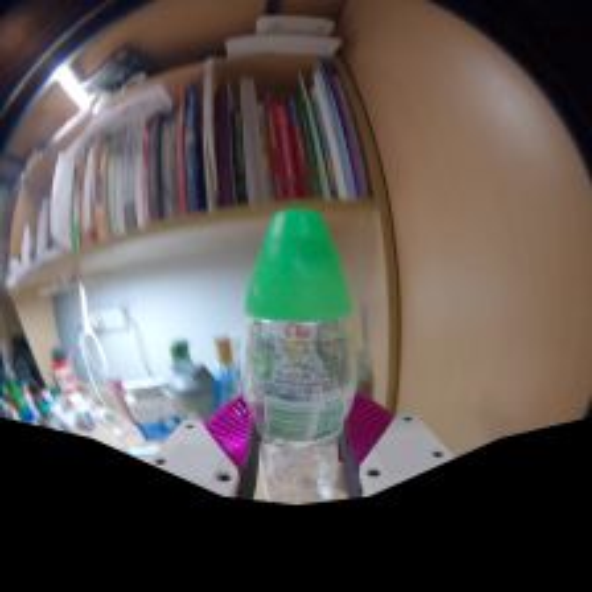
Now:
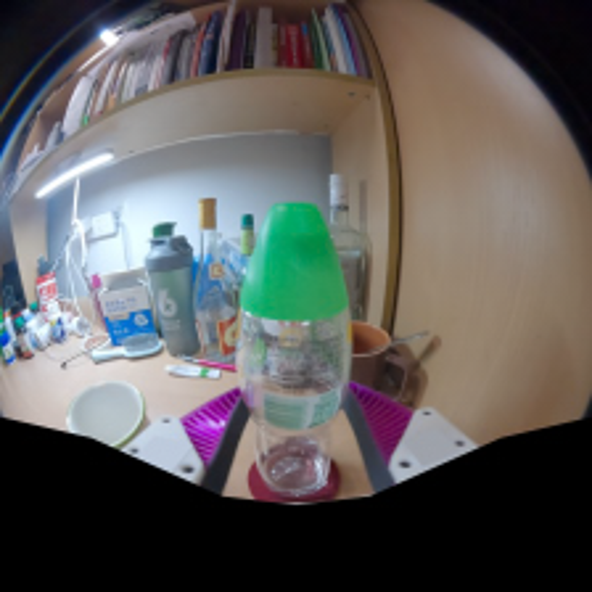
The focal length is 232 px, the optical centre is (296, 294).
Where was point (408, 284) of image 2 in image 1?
[404, 402]
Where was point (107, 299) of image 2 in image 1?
[136, 408]
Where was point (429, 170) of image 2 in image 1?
[425, 316]
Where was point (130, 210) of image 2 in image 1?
[139, 308]
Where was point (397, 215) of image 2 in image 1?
[395, 347]
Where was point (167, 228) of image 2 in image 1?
[184, 349]
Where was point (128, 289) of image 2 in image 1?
[154, 400]
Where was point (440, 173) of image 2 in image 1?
[435, 323]
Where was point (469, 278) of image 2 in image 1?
[449, 416]
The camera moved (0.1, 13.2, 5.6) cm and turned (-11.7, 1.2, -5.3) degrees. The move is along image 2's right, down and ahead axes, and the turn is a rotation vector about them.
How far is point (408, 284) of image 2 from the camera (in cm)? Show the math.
In image 1: (404, 402)
Lens distortion: too large to triangulate
Depth by eye ≈ 28.5 cm
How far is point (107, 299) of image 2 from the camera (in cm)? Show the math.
In image 1: (136, 408)
Lens distortion: too large to triangulate
Depth by eye ≈ 36.2 cm
